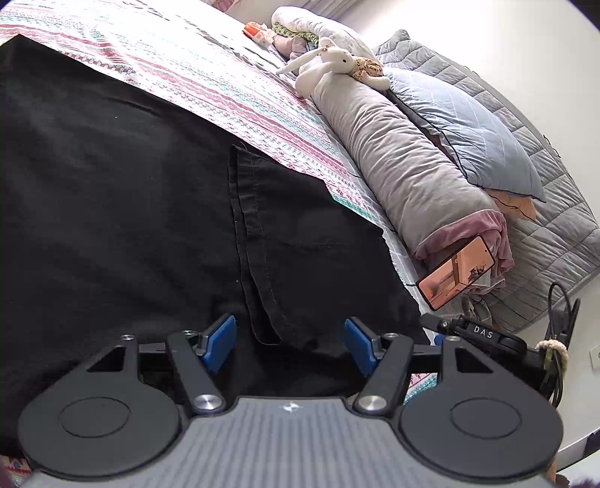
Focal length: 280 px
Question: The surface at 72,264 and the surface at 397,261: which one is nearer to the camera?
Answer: the surface at 72,264

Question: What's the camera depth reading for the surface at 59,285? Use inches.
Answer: 3.9 in

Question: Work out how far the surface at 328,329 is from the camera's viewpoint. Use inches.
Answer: 8.5 in

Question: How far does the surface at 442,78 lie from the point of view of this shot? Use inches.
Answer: 39.8 in

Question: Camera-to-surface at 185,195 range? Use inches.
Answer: 7.6 in

